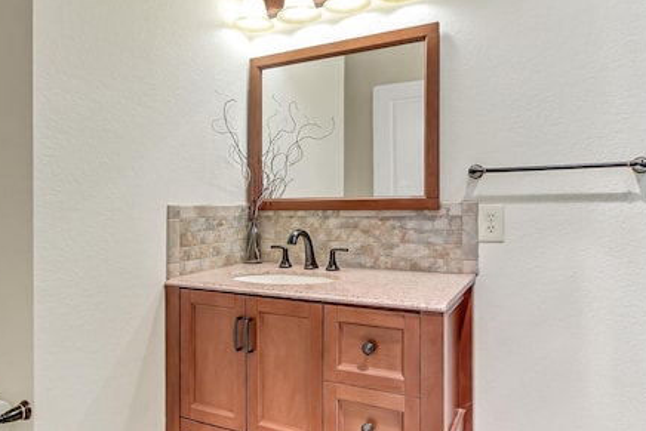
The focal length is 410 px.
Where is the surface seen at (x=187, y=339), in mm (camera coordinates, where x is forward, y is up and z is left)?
(1397, -419, 455)

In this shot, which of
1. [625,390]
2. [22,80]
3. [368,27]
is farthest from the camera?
[368,27]

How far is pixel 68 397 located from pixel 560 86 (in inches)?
68.1

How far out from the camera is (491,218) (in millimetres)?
1423

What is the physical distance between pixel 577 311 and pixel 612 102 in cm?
67

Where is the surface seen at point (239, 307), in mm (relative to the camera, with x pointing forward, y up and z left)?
(1294, -287, 260)

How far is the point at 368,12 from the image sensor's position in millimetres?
1645

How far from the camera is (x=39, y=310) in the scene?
104 centimetres

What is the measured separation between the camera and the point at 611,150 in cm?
126

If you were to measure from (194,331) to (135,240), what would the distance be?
36 centimetres

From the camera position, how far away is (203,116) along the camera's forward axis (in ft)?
5.33

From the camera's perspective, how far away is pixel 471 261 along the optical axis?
145cm

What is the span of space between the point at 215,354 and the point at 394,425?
0.61 metres

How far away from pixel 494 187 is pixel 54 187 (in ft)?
4.38

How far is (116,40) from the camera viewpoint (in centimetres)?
128

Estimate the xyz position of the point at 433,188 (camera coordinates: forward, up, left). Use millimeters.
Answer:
(1500, 98, -406)

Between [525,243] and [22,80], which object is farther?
[525,243]

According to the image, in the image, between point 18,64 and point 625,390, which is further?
point 625,390

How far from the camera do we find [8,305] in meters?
1.05

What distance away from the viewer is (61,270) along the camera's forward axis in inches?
43.3

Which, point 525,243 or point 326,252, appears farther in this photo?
point 326,252

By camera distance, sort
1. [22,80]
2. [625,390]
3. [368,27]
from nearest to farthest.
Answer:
[22,80], [625,390], [368,27]

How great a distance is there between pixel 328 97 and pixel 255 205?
57 cm
